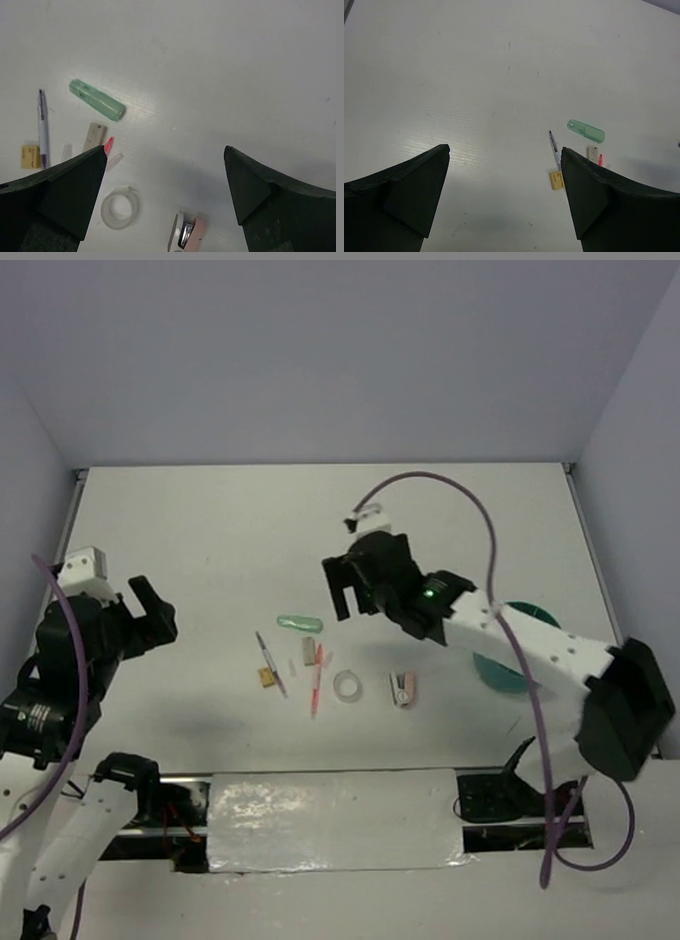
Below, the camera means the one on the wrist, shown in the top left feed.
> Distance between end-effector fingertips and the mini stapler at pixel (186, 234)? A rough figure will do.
19cm
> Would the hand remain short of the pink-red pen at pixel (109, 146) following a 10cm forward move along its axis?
Nope
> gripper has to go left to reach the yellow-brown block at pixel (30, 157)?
Yep
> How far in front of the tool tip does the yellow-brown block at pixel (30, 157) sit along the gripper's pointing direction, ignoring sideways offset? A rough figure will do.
7cm
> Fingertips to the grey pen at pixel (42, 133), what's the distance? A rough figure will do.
23cm
